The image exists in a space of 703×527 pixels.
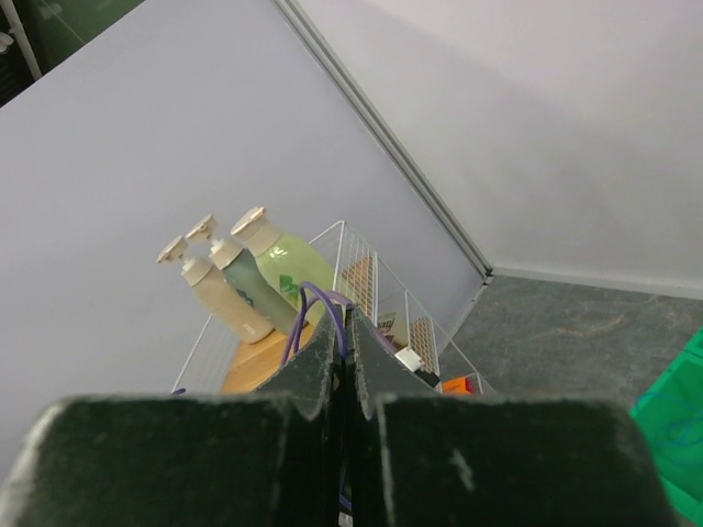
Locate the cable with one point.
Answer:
[339,329]

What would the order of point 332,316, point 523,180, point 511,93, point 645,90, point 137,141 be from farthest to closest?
point 523,180
point 137,141
point 511,93
point 645,90
point 332,316

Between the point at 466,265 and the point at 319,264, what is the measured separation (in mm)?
682

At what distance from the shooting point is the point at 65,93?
2.272ft

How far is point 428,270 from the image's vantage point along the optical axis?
1.07 m

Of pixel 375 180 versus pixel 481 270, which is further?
pixel 481 270

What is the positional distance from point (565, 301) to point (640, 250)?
0.18m

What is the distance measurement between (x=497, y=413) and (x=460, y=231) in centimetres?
110.2

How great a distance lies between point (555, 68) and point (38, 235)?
83.7 centimetres

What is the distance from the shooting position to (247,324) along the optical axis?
2.231 ft

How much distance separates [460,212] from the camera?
3.433 ft

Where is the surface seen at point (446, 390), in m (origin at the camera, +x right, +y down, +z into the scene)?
(0.169, 0.220, 0.749)

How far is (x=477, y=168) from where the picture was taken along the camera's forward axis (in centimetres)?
88.2

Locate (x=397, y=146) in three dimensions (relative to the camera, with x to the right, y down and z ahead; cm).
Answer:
(10.9, -26.9, 98.1)

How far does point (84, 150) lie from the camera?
71.0 centimetres

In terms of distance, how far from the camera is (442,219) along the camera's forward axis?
1.07m

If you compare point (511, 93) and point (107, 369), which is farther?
point (107, 369)

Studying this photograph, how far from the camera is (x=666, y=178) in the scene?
2.048 feet
